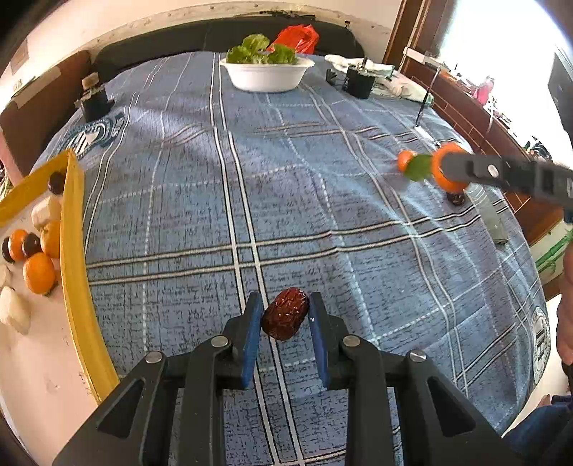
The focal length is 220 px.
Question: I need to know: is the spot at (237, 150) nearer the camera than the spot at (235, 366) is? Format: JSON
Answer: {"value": false}

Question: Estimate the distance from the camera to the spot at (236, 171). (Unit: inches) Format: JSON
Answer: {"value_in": 7.7}

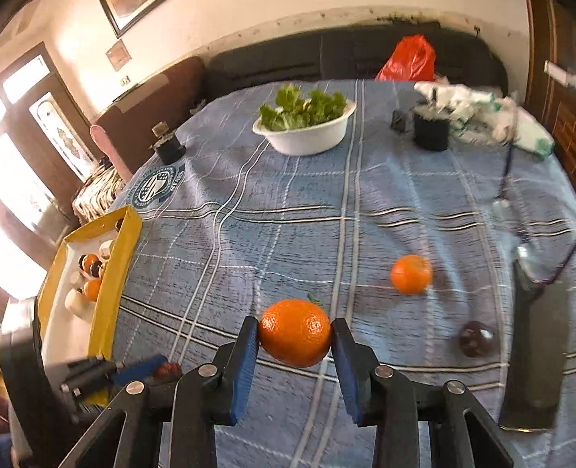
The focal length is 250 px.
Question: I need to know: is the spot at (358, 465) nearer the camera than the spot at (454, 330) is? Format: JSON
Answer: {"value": true}

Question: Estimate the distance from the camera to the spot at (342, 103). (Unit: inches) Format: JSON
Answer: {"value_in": 13.0}

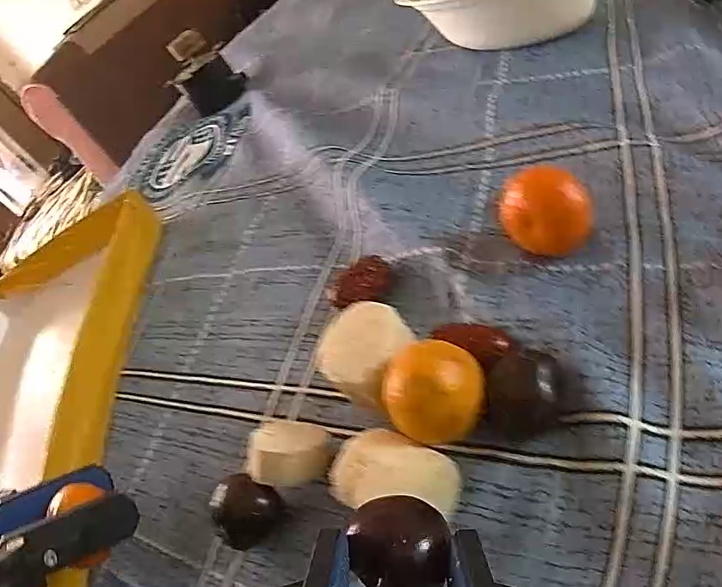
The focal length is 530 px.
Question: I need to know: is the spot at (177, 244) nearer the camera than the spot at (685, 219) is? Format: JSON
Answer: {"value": false}

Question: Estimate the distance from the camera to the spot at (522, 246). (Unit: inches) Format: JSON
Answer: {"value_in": 8.4}

